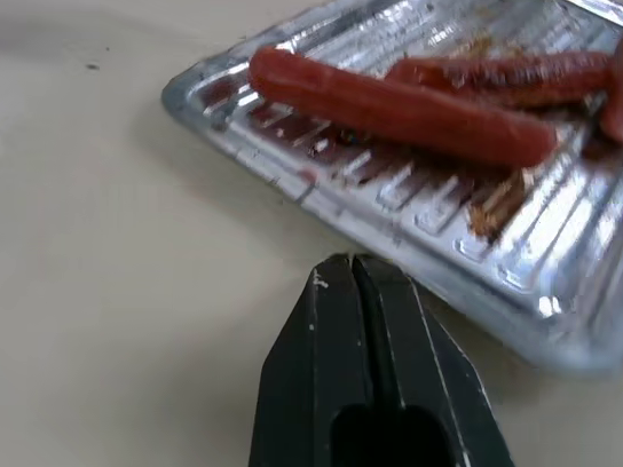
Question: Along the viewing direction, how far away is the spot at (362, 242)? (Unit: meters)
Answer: 0.120

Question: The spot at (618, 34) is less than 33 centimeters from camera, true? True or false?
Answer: true

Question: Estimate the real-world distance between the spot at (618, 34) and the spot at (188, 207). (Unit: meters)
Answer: 0.225

